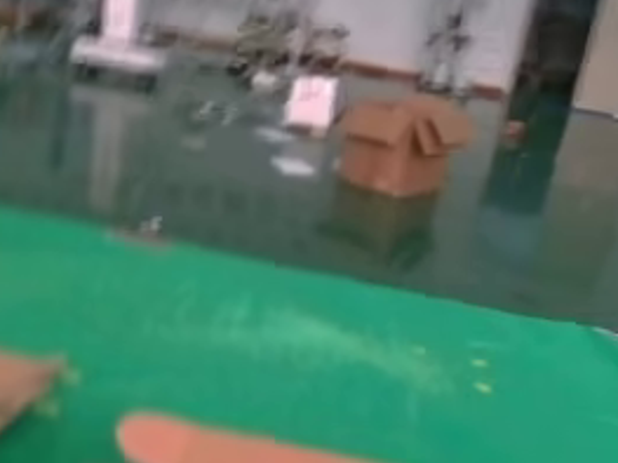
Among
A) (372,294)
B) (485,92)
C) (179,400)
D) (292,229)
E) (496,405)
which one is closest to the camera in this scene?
(179,400)

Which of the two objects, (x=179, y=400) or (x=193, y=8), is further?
(x=193, y=8)

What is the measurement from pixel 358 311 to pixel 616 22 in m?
6.05

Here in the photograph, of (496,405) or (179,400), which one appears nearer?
(179,400)

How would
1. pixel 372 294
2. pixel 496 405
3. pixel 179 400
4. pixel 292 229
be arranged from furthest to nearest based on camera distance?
pixel 292 229 > pixel 372 294 > pixel 496 405 > pixel 179 400

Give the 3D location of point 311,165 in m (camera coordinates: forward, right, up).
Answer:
(4.732, 0.009, 0.319)

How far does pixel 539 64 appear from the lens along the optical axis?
6.56 m

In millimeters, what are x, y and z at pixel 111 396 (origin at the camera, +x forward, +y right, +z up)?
(669, -146, -122)

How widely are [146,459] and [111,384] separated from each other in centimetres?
23.4

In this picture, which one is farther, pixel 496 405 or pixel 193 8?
pixel 193 8

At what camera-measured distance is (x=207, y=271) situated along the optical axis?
37.65 inches

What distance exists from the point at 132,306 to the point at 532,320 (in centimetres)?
42.4

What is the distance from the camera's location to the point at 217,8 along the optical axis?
680.8 centimetres

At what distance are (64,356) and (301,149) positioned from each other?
438.4 cm

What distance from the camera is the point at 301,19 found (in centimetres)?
674.1

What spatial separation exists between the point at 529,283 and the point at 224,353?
2.87m

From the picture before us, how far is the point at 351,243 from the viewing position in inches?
141.42

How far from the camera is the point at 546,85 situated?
6.57 meters

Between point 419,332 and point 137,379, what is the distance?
312mm

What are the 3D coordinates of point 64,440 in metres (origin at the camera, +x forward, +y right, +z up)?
(0.599, -0.164, -0.139)

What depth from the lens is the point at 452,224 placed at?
405.9 centimetres

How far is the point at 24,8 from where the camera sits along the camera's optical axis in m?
6.90

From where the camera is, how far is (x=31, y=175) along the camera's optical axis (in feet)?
12.41
